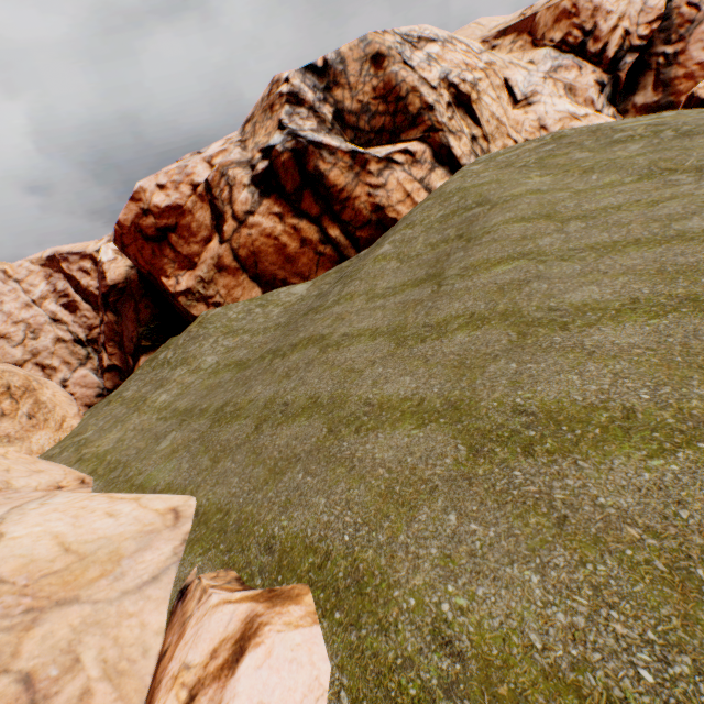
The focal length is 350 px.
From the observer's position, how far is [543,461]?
430 cm

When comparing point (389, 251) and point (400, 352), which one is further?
point (389, 251)

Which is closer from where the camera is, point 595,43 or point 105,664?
point 105,664

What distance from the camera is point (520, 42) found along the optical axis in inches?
1393

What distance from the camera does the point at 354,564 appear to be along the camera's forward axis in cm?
424

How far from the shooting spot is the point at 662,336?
5348 millimetres

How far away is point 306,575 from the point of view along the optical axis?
4496 millimetres

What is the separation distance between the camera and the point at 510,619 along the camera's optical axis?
315cm

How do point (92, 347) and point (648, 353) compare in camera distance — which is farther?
point (92, 347)

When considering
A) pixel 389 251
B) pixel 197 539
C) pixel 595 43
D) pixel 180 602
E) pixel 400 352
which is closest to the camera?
pixel 180 602

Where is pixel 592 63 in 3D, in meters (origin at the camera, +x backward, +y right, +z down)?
(-32.69, 22.32, -26.81)

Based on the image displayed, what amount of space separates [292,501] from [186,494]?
13.1 ft

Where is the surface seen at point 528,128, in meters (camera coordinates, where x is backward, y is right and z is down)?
(-28.73, 14.41, -18.27)

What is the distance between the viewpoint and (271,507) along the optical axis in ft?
19.9

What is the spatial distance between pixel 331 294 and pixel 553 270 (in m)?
10.3

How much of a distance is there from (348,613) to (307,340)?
31.7ft

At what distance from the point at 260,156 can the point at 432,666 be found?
27156mm

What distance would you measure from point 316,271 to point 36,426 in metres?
19.3

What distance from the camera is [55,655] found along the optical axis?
4.64 metres

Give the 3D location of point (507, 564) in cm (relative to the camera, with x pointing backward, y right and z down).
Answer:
(-352, 156, 213)

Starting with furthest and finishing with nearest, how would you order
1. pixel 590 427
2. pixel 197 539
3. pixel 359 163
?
pixel 359 163 → pixel 197 539 → pixel 590 427

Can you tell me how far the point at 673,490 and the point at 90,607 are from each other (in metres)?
7.76

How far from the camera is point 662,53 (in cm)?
3372
